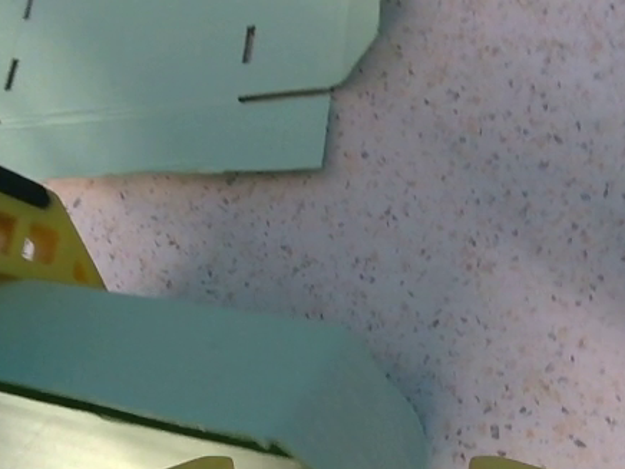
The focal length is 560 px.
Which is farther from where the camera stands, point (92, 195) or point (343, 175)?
point (92, 195)

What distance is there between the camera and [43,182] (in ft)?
0.987

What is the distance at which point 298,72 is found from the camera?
259mm

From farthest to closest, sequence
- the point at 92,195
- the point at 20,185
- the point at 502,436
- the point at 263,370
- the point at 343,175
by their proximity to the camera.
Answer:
the point at 92,195 > the point at 343,175 > the point at 502,436 > the point at 20,185 > the point at 263,370

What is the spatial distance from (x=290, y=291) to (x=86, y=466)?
12.1cm

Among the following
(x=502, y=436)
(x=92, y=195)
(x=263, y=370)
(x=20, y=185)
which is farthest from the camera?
(x=92, y=195)

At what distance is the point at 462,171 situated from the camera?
22.4cm

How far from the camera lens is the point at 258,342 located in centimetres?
12.7

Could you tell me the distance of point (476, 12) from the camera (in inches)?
9.46

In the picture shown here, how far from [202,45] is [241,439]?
22.2 centimetres

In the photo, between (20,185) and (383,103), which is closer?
(20,185)

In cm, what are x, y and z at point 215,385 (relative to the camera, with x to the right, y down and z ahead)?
(-2.0, 3.1, 11.5)

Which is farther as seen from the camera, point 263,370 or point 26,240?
point 26,240

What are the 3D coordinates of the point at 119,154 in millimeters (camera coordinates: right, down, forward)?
(-93, -39, 280)

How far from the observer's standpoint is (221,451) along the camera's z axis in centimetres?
11.2

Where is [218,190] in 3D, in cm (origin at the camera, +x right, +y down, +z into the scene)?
(-4.3, -2.0, 26.1)

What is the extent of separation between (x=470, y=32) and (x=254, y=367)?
7.19 inches

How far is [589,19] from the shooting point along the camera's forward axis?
22.2 cm

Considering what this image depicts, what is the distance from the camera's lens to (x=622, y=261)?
0.194 metres

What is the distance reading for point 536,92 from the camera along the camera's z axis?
8.74 inches

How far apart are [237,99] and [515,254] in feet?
0.467

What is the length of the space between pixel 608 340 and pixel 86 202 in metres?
0.243

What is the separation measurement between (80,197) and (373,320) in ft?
0.543
